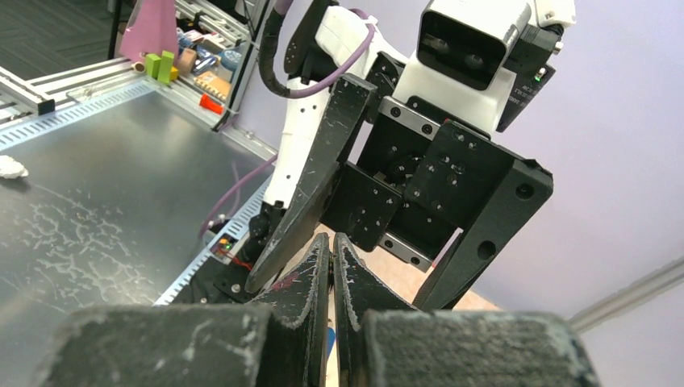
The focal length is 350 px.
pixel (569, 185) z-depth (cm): 71.5
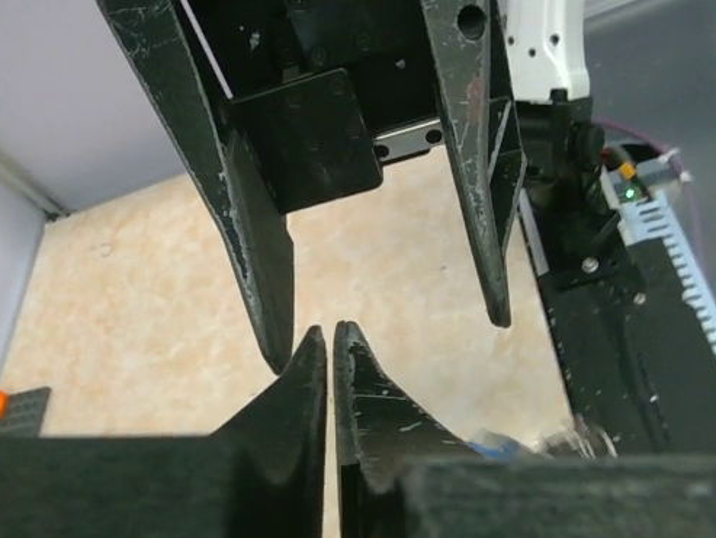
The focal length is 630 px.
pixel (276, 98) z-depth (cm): 20.2
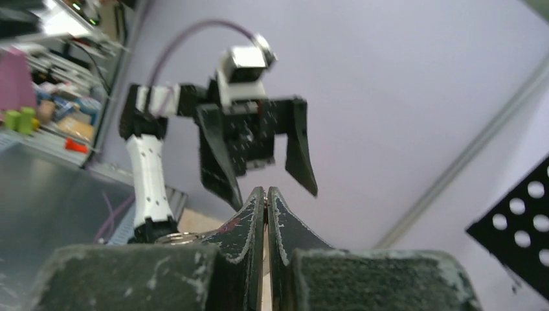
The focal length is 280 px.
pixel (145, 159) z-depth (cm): 58.5
